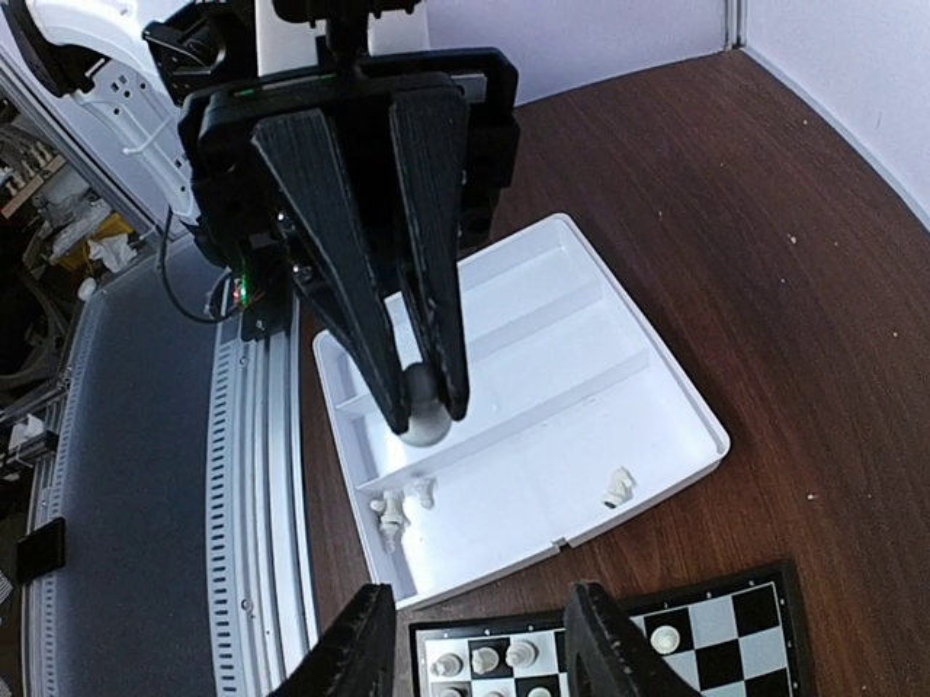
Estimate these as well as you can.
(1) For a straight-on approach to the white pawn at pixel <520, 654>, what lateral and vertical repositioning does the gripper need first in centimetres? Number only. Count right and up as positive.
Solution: [3.1, -22.8]
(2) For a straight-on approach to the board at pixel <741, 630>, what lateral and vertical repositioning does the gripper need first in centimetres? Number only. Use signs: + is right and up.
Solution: [18.0, -19.5]
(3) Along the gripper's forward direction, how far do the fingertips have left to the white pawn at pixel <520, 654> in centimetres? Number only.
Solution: 12.3
